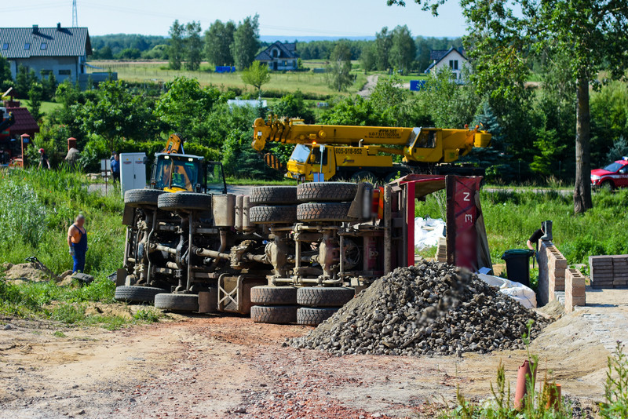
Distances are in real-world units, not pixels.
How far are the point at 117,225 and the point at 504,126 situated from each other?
80.5 feet

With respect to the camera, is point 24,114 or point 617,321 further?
point 24,114

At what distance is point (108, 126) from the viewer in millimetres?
36594

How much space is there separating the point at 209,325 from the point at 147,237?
289 cm

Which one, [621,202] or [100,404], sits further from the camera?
[621,202]

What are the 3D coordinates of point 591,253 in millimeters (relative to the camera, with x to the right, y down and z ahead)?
(6426, 1009, 17531)

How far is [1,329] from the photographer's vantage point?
1026cm

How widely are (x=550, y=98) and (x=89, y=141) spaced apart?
980 inches

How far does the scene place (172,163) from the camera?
1692cm

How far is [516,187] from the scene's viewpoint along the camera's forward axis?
34000mm

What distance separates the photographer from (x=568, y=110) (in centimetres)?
4022

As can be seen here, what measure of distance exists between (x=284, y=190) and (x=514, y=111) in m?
30.7

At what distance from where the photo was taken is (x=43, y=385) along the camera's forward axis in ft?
24.1

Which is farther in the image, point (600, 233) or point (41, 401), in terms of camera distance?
point (600, 233)

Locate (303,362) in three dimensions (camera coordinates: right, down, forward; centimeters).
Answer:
(-12, 178, 876)

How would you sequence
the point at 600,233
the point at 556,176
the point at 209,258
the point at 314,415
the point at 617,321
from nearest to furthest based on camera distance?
the point at 314,415 → the point at 617,321 → the point at 209,258 → the point at 600,233 → the point at 556,176

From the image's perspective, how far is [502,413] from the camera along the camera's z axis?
5.57 m

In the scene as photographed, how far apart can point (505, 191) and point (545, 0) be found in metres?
7.11

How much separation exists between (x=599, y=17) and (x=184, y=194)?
1669 centimetres

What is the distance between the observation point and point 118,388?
290 inches

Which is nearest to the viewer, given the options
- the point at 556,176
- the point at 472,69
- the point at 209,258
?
the point at 209,258

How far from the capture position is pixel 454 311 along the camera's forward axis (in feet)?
32.1

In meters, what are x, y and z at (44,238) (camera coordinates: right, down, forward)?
(-7.03, 0.77, 19.75)
